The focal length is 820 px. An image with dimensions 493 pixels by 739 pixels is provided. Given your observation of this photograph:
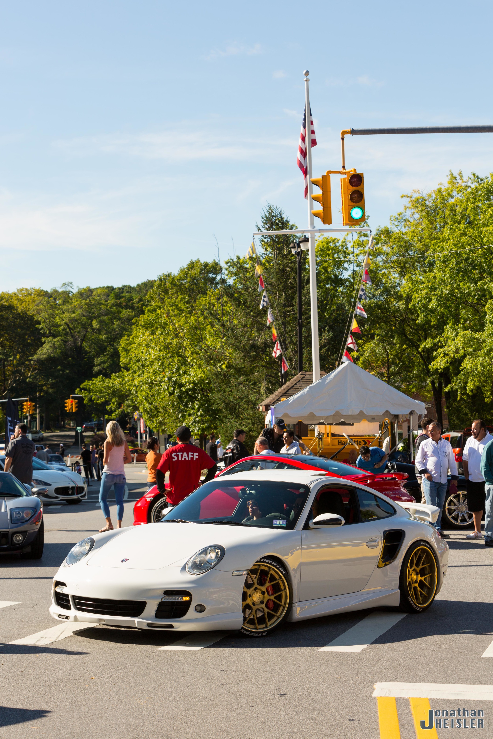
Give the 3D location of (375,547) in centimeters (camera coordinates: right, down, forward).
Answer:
(114, 157, 723)

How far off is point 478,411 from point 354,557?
39.4m

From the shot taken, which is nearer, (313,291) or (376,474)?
(376,474)

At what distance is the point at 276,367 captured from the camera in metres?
41.7

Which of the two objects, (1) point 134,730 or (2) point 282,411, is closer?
(1) point 134,730

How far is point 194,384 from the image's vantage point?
159 feet

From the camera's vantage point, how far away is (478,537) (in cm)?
1301

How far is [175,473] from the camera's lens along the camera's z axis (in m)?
10.4

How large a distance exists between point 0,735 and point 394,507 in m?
4.53

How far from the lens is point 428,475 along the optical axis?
1261 centimetres

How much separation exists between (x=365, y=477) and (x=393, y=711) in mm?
6757

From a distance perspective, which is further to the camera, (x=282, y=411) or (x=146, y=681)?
(x=282, y=411)

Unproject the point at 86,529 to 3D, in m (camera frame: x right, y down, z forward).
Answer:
(-3.08, 3.08, 15.74)

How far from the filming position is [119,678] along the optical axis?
5.19 m

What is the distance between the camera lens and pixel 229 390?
136 ft

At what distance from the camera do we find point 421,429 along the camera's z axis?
20.1 metres

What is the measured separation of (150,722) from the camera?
171 inches

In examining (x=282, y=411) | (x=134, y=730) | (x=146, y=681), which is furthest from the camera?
(x=282, y=411)

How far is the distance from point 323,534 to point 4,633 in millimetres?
2737

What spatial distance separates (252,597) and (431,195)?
45204 mm

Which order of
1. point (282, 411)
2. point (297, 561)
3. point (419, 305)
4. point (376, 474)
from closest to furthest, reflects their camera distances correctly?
point (297, 561)
point (376, 474)
point (282, 411)
point (419, 305)

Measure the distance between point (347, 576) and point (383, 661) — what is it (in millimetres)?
1389

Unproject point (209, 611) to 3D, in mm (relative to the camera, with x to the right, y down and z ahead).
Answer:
(-269, 1777, 6012)
